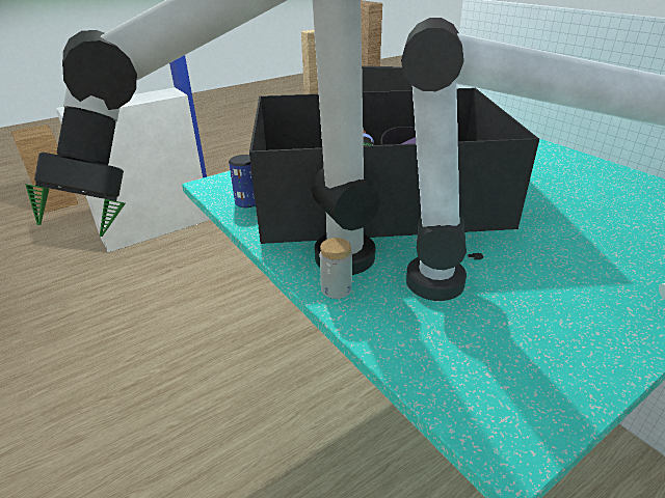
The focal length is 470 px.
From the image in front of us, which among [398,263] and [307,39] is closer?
[398,263]

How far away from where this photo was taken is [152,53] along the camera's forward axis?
0.689 m

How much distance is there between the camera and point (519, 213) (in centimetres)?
107.0

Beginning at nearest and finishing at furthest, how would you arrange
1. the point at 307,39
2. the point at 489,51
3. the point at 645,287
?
1. the point at 489,51
2. the point at 645,287
3. the point at 307,39

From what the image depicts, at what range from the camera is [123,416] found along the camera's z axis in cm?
175.3

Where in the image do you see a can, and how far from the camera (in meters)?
(242, 181), 1.155 meters

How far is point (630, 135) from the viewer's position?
134.1 centimetres

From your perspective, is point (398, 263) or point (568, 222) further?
point (568, 222)

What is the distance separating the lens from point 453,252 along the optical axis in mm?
826

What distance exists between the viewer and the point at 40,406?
5.901 ft

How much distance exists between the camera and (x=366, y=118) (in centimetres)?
132.3

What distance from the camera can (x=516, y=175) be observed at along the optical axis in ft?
3.333

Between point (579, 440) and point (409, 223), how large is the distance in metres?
0.555

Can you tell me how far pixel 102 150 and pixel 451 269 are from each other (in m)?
0.625

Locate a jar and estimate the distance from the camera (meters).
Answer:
(336, 268), 0.846 meters

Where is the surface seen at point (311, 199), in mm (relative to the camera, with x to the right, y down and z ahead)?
(-46, -106, 1008)

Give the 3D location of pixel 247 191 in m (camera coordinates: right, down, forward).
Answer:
(-0.212, -0.145, 1.173)

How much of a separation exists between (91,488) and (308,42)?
208.4cm

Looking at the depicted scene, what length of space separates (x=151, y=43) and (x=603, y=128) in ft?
4.232
